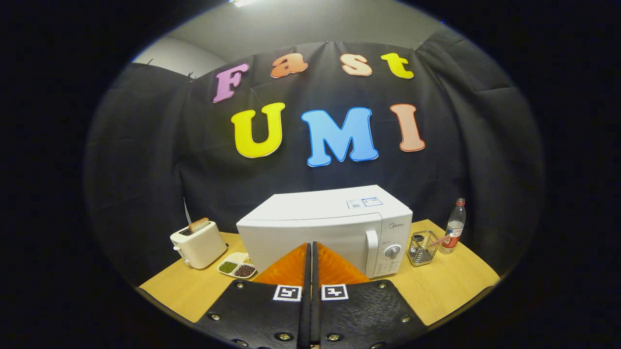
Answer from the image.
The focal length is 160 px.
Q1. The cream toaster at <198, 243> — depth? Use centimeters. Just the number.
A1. 39.1

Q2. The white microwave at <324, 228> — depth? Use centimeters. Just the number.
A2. 28.3

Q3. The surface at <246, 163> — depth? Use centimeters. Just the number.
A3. 75.2

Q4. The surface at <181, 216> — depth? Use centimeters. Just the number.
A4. 69.2

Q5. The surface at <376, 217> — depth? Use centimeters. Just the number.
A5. 27.6

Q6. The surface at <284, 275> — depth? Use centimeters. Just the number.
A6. 8.7

